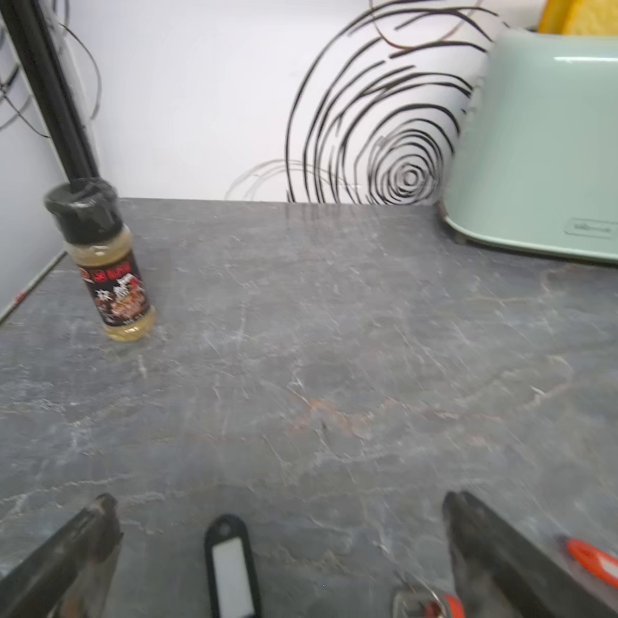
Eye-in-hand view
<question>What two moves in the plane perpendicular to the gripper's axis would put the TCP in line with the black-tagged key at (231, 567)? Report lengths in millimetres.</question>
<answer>24 mm to the left and 87 mm down.</answer>
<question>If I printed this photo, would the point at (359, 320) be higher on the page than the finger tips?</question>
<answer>Yes.</answer>
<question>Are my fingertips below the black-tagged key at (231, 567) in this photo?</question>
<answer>No.</answer>
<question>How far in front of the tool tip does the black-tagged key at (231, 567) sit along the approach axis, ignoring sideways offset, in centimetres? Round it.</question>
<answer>3 cm.</answer>
